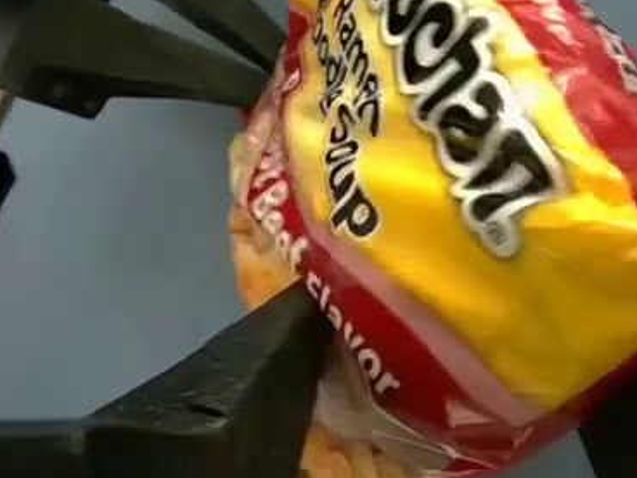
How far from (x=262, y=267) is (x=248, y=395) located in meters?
0.06

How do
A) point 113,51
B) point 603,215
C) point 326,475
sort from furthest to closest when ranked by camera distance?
point 113,51 > point 326,475 > point 603,215

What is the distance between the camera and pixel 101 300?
0.22 meters

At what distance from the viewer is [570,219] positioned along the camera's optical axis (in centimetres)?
6.1

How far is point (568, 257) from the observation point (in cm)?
6.3

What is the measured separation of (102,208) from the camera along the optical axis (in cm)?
23.7

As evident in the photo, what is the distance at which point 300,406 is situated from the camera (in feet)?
0.29

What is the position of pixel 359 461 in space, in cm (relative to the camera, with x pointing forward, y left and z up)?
(10.7, -0.8, -4.1)

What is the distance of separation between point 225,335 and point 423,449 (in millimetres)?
39

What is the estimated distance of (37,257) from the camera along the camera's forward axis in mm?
256

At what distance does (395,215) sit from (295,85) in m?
0.05

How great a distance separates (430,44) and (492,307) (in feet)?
0.13

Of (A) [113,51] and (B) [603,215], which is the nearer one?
(B) [603,215]

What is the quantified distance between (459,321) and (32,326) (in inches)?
8.60

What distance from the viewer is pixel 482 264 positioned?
7.1cm

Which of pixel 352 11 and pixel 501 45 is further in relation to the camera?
pixel 352 11

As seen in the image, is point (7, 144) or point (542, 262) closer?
point (542, 262)

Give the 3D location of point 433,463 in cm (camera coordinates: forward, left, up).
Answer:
(9.5, -1.9, -3.8)

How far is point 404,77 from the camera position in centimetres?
8.4

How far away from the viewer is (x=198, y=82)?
16.1cm

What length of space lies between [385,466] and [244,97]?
0.349 ft

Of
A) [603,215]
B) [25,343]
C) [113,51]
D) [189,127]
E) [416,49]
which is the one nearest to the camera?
[603,215]

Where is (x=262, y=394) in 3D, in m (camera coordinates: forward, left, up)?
(0.071, 0.006, -0.019)
